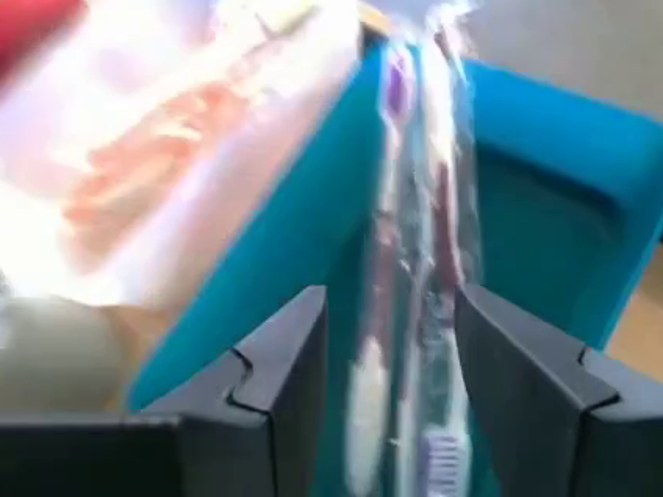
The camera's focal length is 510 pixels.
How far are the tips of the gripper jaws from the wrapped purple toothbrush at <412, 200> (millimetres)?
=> roughly 94 millimetres
